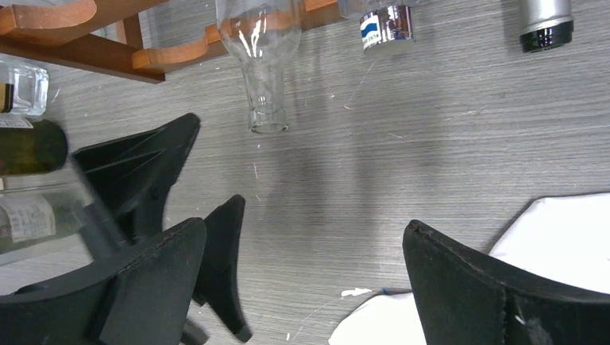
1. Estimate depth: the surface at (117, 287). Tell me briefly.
The depth of the surface at (117, 287) is 8.2 centimeters.
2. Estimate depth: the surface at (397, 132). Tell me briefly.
The depth of the surface at (397, 132) is 28.8 centimeters.
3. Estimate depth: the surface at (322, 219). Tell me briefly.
The depth of the surface at (322, 219) is 32.0 centimeters.
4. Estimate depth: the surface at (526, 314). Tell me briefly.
The depth of the surface at (526, 314) is 6.4 centimeters.
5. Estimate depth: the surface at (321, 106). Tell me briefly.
The depth of the surface at (321, 106) is 31.2 centimeters.
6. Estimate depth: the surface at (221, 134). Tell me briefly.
The depth of the surface at (221, 134) is 35.6 centimeters.
